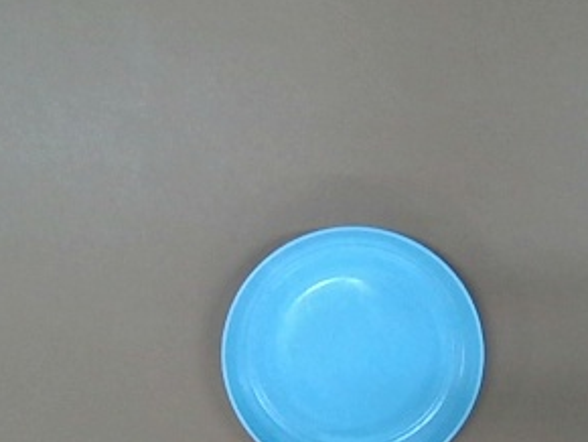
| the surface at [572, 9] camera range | 59.9 cm. |
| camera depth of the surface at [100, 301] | 62.5 cm. |
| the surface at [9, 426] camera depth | 63.2 cm. |
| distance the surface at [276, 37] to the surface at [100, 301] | 24.5 cm. |
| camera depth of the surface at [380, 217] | 61.1 cm. |
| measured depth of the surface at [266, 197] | 61.5 cm. |
